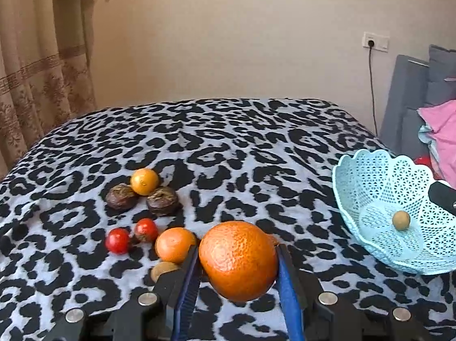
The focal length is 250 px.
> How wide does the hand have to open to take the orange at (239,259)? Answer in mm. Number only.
32
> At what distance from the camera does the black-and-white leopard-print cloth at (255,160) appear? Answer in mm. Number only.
388
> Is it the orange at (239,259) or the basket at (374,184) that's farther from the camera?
basket
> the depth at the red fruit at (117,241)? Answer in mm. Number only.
245
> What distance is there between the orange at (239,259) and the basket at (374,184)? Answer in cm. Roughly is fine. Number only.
32
